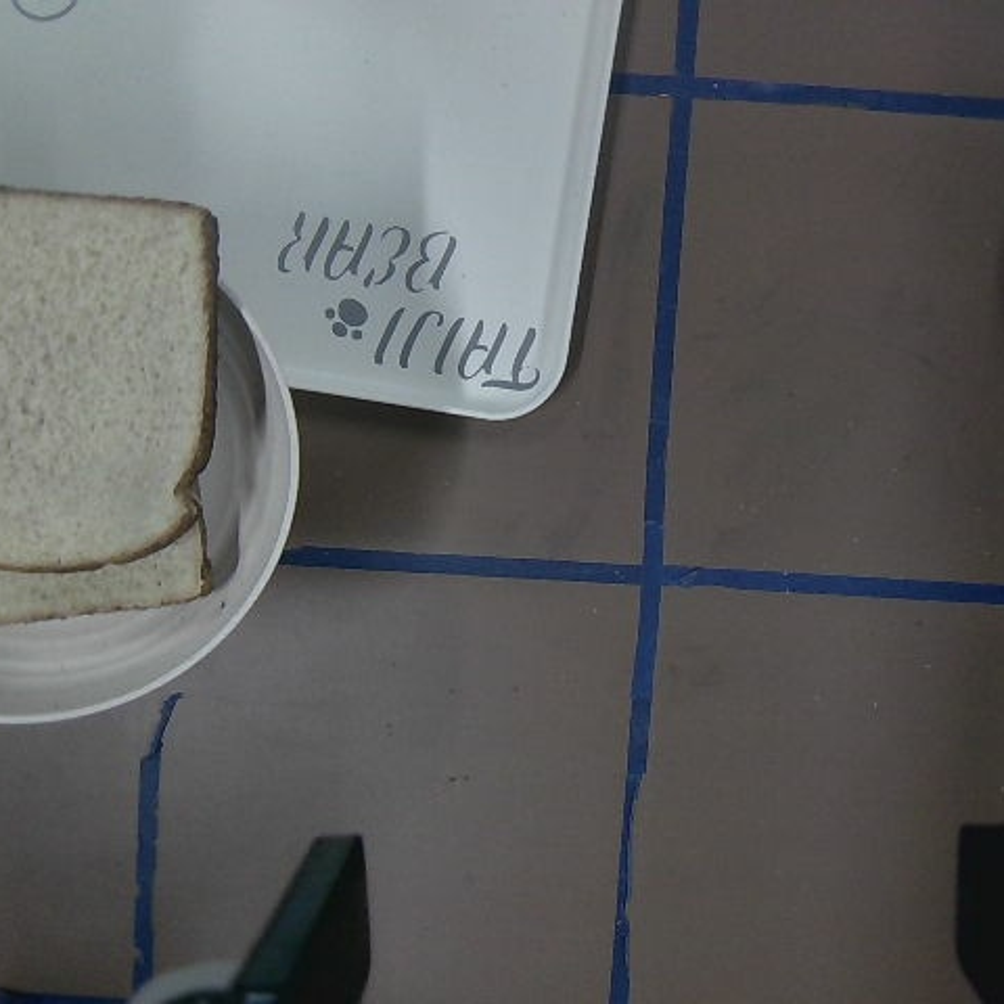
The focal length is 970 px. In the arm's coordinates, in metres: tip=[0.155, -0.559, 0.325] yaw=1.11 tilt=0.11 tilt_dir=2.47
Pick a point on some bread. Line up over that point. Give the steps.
Bread: pixel (61, 308)
Where the gripper would land: (596, 614)
Error right in the picture ≈ -0.173 m
Error up in the picture ≈ 0.122 m
Picture right, in the arm's axes = (cos(yaw), sin(yaw)) = (cos(1.11), sin(1.11)) = (0.445, 0.896)
Picture up, in the arm's axes = (-sin(yaw), cos(yaw)) = (-0.896, 0.445)
Move = error right × picture right + error up × picture up = -0.173 × (0.445, 0.896) + 0.122 × (-0.896, 0.445) = (-0.186, -0.101) m
Goal = tip + move = (0.155, -0.559) + (-0.186, -0.101) = (-0.031, -0.660) m
Distance to move = √((-0.186)² + (-0.101)²) = 0.212 m
Lined up to begin with (within 0.02 m)? 0.212 ≥ 0.02, so no
